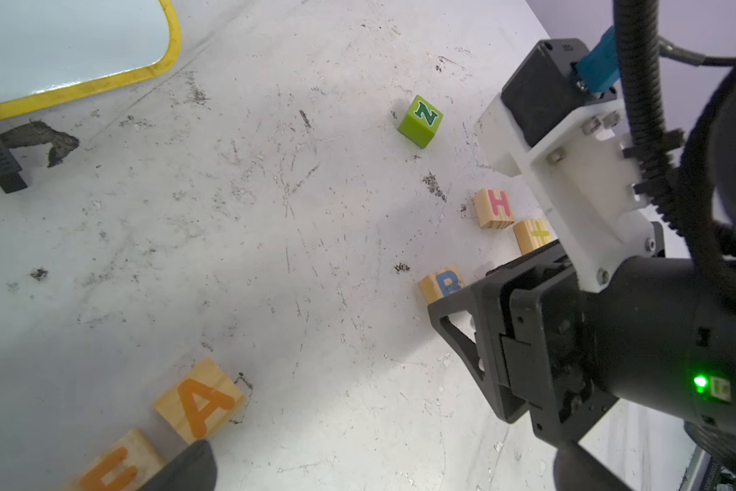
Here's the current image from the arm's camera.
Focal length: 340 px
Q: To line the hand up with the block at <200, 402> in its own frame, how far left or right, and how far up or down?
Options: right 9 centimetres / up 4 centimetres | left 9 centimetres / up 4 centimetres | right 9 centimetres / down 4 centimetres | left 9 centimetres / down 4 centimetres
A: left 9 centimetres / down 4 centimetres
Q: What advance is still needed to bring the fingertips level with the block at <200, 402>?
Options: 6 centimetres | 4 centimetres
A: 6 centimetres
